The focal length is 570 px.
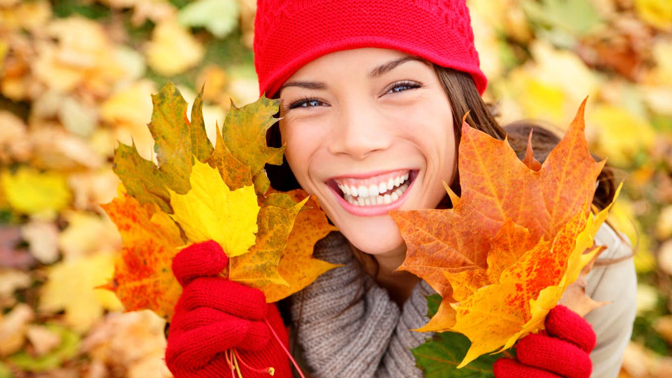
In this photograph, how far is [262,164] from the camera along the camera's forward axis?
3.80 feet

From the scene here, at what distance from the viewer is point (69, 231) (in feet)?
7.12

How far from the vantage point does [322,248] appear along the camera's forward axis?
1475 millimetres

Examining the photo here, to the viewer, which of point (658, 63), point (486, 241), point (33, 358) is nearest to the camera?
point (486, 241)

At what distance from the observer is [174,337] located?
1.11m

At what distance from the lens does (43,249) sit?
217 cm

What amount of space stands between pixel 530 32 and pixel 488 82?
0.44 m

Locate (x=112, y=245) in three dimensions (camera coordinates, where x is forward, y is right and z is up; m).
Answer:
(2.18, -0.86, -0.22)

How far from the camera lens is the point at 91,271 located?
210 cm

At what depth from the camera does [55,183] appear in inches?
88.2

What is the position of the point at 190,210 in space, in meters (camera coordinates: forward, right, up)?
(1.13, -0.29, -0.04)

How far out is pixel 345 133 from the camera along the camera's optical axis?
3.85 feet

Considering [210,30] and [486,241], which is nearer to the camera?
[486,241]

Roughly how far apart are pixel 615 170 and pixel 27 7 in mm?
2488

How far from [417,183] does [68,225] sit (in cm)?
157

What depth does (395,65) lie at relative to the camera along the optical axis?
3.84 ft

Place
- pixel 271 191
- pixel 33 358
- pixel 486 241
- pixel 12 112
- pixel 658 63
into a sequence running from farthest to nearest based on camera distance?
pixel 658 63 > pixel 12 112 > pixel 33 358 > pixel 271 191 > pixel 486 241

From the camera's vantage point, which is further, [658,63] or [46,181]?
[658,63]

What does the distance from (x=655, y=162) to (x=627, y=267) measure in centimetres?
150

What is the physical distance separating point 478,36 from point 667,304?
1.45 meters

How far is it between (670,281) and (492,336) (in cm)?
175

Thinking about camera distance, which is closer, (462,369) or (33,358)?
(462,369)

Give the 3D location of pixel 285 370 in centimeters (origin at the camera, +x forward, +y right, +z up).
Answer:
(130, -12, -42)
